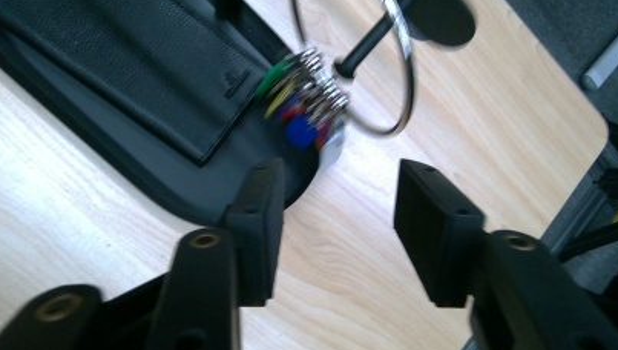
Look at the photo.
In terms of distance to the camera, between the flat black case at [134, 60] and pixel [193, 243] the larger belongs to the flat black case at [134, 60].
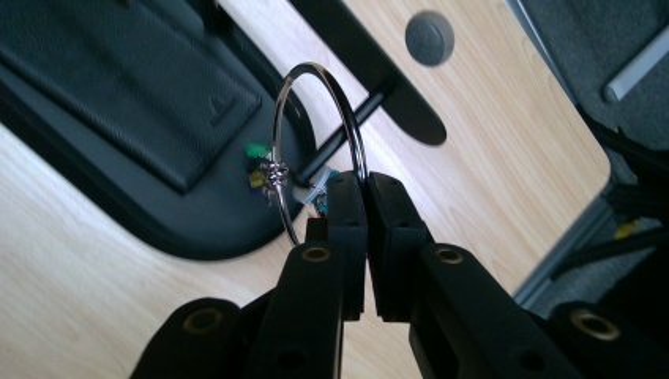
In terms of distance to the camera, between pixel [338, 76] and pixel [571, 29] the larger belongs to pixel [571, 29].
